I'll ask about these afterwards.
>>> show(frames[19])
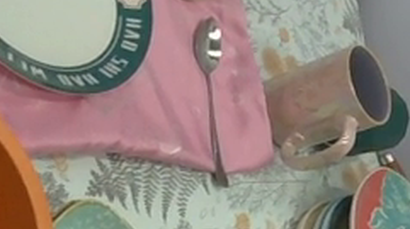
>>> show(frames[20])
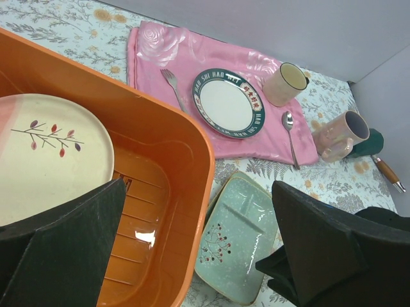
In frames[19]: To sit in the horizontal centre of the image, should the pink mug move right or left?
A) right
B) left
B
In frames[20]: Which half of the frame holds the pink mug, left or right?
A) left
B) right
B
